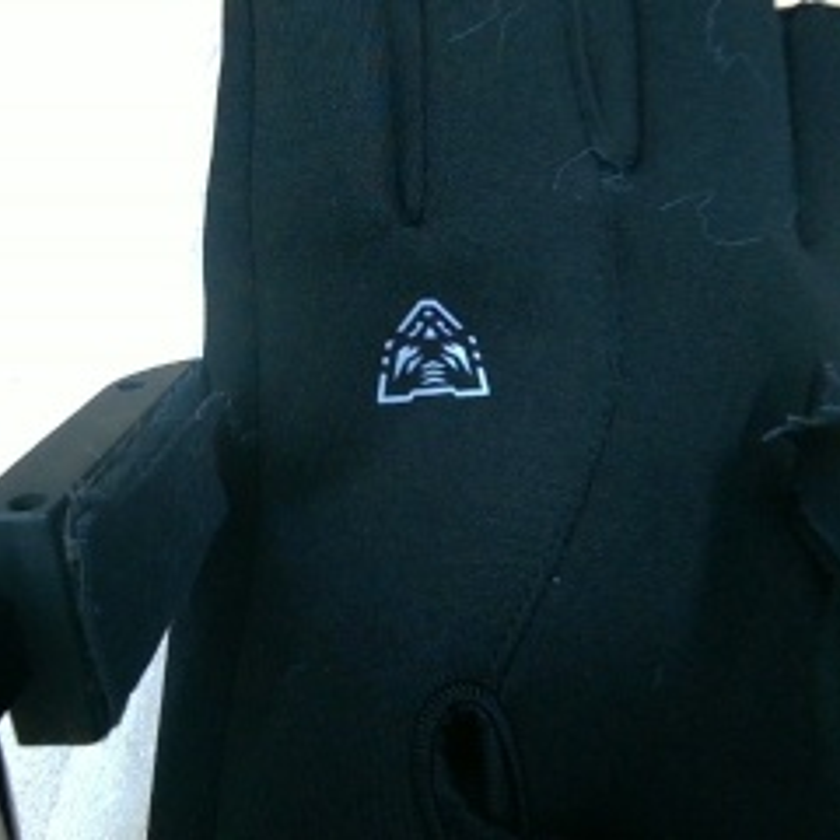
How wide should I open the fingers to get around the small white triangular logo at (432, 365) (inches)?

0.5 in

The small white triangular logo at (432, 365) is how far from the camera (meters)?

0.106 m

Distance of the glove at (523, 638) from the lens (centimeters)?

9.6 cm

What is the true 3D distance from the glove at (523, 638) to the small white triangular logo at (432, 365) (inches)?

1.5 in

